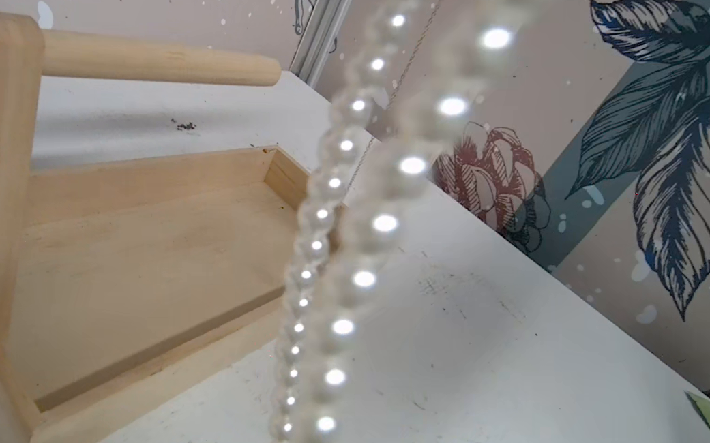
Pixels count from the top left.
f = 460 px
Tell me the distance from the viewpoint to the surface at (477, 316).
Approximately 46 cm.
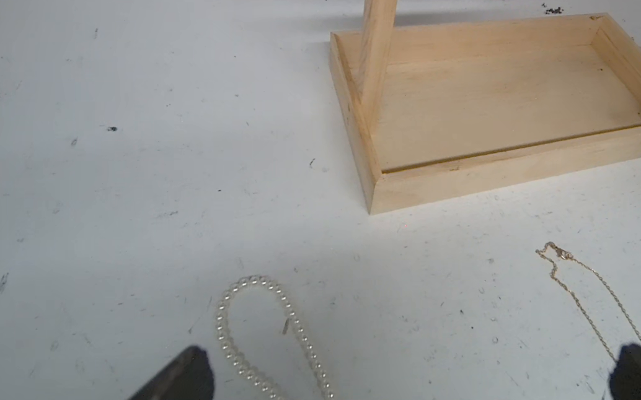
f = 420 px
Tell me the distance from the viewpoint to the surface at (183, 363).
Approximately 10 cm.
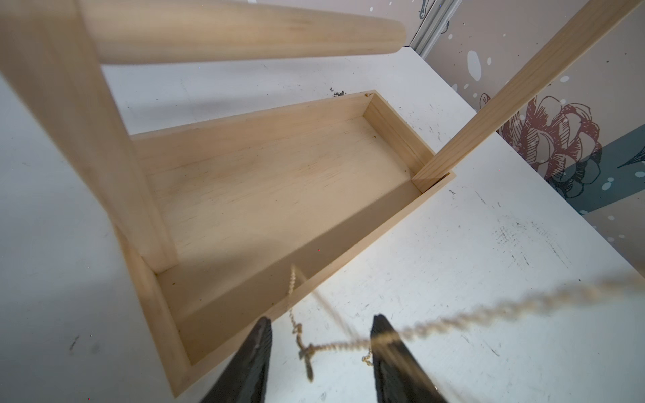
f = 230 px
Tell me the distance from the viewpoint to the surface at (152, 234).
Approximately 11 cm.
